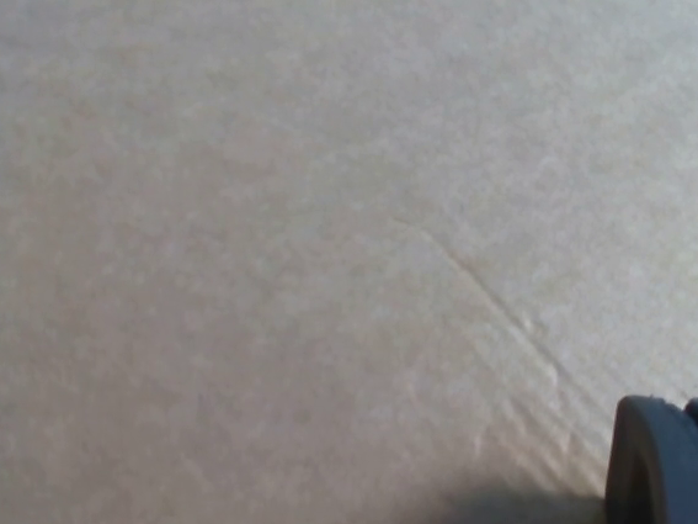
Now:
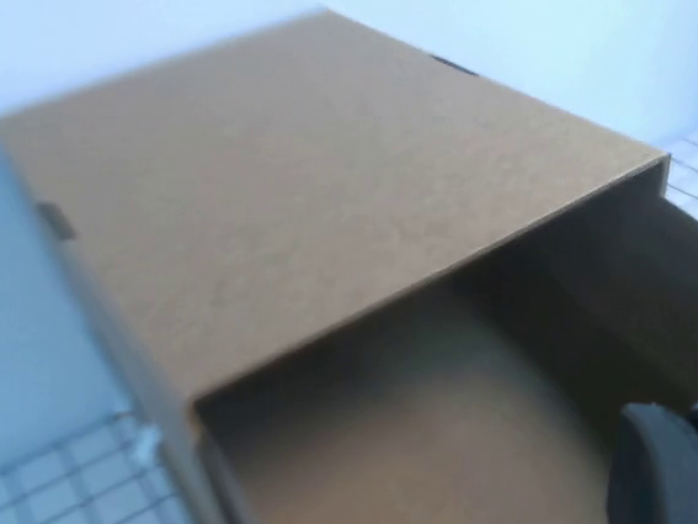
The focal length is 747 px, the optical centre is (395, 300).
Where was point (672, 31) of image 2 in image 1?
out of view
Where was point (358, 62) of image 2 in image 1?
out of view
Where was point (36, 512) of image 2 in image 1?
out of view
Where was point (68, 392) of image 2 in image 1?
out of view
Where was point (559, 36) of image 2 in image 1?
out of view
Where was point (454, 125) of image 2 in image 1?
out of view
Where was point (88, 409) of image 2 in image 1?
out of view
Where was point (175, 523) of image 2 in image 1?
out of view
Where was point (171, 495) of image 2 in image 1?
out of view
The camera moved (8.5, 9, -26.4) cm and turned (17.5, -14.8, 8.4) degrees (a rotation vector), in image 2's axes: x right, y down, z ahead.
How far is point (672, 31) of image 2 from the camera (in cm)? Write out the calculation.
Same point in image 1: out of view, so can't triangulate
Estimated depth ≈ 89.8 cm
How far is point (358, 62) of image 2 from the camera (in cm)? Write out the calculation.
Same point in image 1: out of view, so can't triangulate
Estimated depth ≈ 52.2 cm
